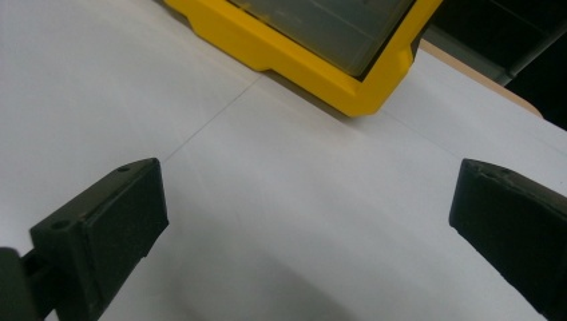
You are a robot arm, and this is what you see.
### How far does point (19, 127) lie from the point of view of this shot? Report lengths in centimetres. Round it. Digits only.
12

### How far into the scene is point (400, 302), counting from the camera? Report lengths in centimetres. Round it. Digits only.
13

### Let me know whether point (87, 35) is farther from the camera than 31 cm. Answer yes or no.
No.

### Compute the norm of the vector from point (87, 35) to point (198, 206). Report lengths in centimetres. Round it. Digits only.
12

